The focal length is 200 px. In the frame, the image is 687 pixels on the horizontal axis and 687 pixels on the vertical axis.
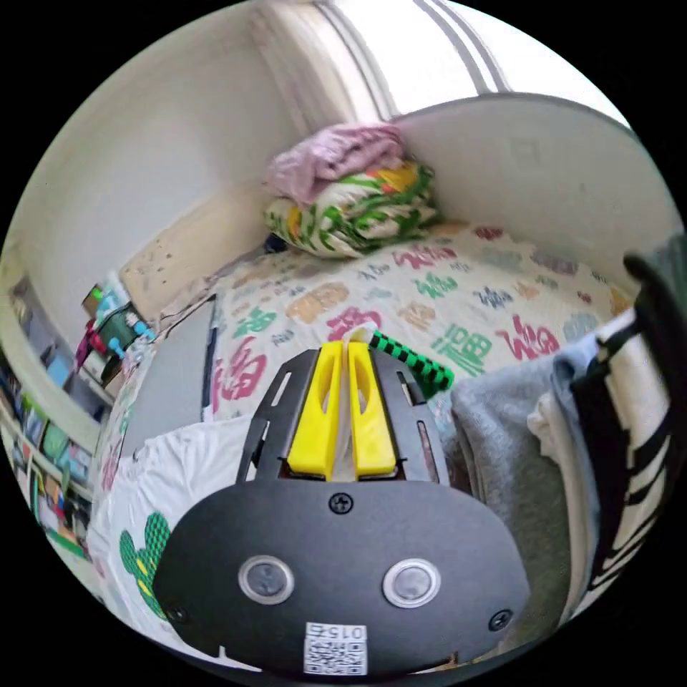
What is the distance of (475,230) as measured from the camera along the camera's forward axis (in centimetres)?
76.9

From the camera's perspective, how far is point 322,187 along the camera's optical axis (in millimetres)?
735

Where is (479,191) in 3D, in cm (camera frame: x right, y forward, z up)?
(69.7, 68.9, 78.2)

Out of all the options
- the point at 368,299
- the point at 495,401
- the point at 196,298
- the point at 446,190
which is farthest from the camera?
the point at 196,298

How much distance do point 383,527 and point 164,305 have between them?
2391 mm

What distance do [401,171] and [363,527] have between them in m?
1.20

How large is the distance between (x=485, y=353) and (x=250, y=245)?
2060 mm

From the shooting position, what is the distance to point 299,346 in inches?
21.09

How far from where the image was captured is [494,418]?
0.18 meters

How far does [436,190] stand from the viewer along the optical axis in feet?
2.87

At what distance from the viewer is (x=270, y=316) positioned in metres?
0.72

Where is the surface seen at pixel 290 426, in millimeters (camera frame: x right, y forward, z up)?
(-19, 70, -30)

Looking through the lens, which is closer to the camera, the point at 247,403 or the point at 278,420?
the point at 278,420

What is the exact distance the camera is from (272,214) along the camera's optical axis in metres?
1.26

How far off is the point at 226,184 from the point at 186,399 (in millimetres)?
1981

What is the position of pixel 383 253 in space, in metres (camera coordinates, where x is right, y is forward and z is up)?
(0.187, 0.842, 0.419)

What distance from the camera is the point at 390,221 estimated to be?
810 millimetres

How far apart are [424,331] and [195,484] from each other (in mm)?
617

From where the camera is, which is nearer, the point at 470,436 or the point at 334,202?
the point at 470,436

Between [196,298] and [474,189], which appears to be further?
[196,298]

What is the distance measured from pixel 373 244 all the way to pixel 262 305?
1.892 feet

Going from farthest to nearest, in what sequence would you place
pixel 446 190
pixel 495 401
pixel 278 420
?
pixel 446 190 > pixel 495 401 > pixel 278 420

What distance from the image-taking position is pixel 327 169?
0.67 metres
